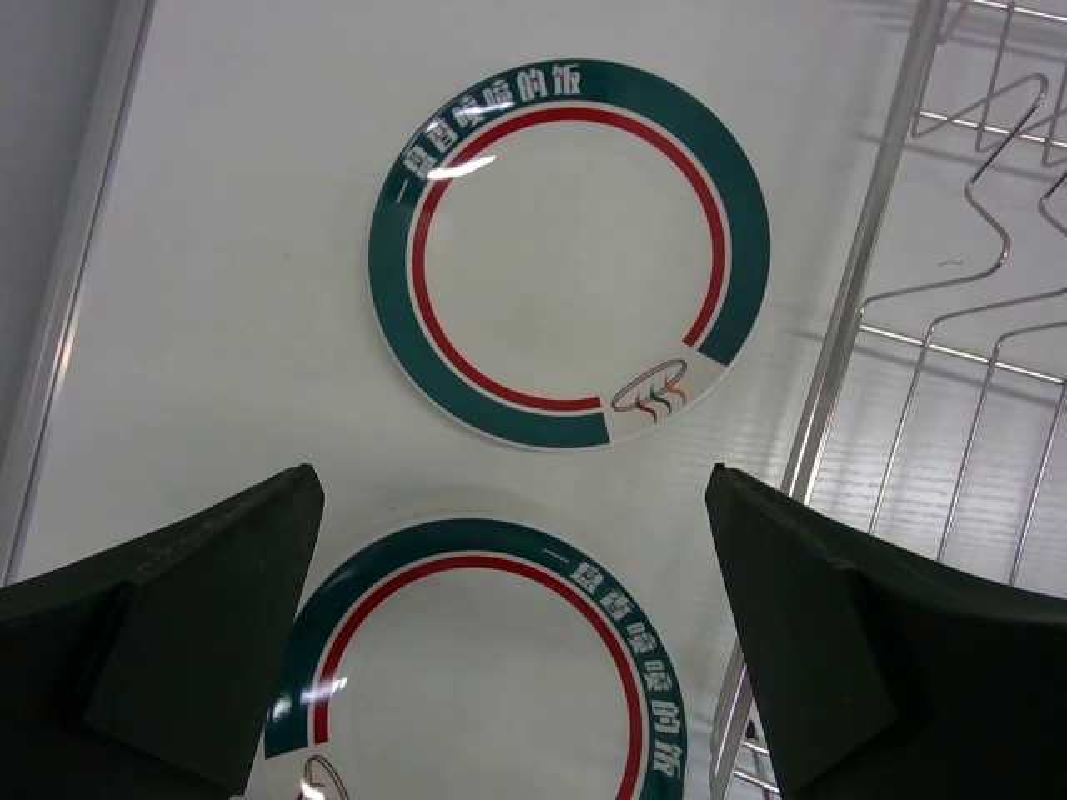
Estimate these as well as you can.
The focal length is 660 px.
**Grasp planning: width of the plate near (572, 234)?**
20.3 centimetres.

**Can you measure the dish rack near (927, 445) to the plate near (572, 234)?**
20.1 centimetres.

